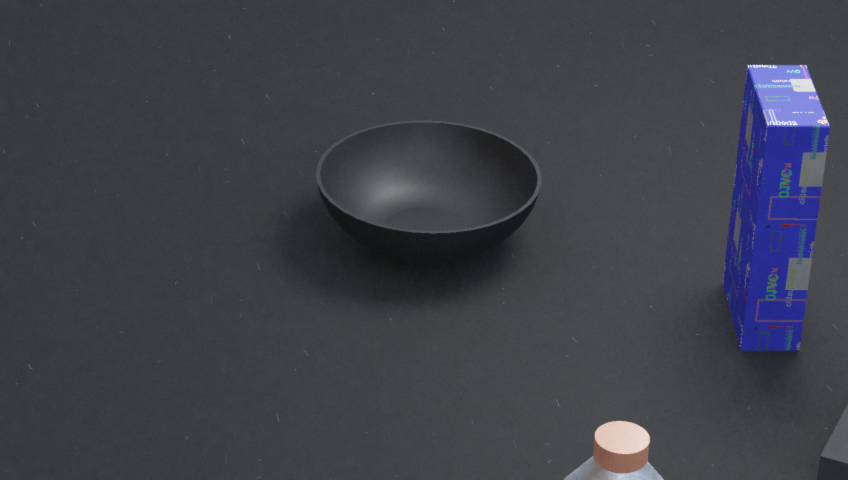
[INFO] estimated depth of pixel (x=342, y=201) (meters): 1.7
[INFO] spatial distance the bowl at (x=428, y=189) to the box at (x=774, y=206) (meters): 0.3
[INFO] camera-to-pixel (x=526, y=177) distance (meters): 1.7
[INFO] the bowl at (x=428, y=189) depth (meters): 1.7
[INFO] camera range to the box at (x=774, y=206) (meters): 1.5
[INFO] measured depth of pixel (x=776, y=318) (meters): 1.6
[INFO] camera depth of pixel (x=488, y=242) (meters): 1.6
